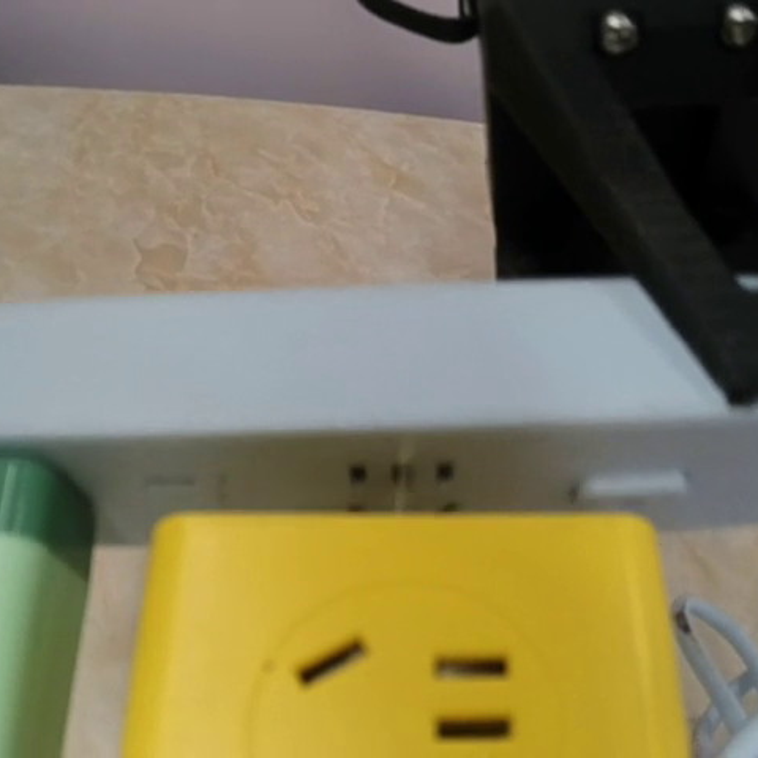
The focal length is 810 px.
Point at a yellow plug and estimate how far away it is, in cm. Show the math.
Pixel: (303, 635)
Opposite edges: (139, 636), (670, 636)
Size in pixels = 670 − 139 = 531 px
Real size ≈ 5.6 cm
Depth = focal length × real size / size in pixels = 810 × 5.6 / 531 = 8.5 cm
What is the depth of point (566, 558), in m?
0.08
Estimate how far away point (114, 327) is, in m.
0.12
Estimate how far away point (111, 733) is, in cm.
24.9
